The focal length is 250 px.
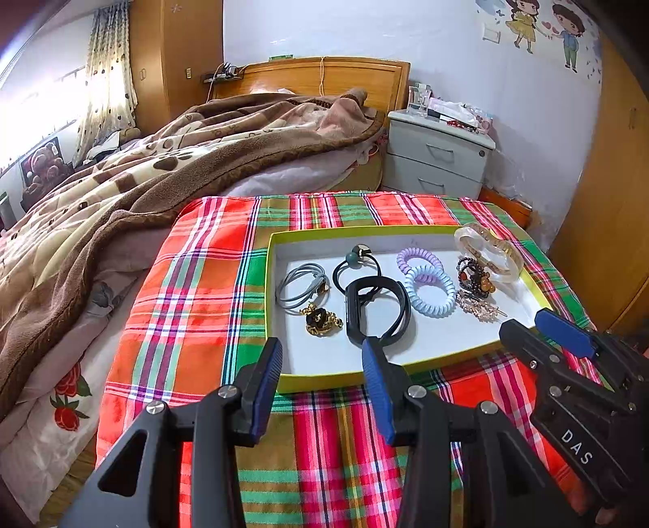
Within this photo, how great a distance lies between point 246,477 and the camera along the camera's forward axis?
0.390 feet

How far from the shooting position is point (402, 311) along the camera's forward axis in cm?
19.3

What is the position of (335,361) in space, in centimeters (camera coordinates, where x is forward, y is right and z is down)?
(18.2, 1.1, 6.2)

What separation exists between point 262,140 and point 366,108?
556 mm

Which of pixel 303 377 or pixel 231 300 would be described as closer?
pixel 303 377

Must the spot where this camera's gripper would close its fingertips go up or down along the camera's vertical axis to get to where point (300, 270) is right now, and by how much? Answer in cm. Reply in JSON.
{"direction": "up", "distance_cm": 4.3}

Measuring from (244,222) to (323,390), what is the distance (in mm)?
225

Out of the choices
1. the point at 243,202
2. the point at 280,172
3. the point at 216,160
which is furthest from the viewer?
the point at 280,172

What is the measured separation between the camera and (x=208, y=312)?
211mm

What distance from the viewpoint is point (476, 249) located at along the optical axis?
24.5cm

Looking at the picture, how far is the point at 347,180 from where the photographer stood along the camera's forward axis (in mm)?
752

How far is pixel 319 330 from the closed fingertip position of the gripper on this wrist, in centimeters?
6.9

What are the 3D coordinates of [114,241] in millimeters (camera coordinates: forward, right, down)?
(303, -340, -62)

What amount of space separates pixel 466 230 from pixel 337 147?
1.574ft

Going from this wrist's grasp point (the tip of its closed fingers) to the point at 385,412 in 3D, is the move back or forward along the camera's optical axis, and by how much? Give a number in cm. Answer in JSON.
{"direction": "back", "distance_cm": 5.8}

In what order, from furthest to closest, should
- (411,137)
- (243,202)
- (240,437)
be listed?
(411,137) → (243,202) → (240,437)

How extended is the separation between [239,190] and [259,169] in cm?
7.1

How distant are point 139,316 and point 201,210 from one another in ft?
0.61

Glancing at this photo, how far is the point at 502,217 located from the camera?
14.43 inches

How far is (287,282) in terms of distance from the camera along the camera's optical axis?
238mm

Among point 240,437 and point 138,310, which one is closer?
point 240,437

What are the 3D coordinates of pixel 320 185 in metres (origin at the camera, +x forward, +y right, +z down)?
(0.620, -0.002, -0.246)

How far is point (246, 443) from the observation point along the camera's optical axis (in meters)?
0.06

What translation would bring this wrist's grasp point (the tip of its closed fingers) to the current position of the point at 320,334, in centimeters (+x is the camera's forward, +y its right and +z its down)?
(6.8, 0.0, 1.0)

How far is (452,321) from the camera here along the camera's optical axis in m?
0.21

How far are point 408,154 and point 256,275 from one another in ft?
2.69

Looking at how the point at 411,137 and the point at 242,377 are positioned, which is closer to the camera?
the point at 242,377
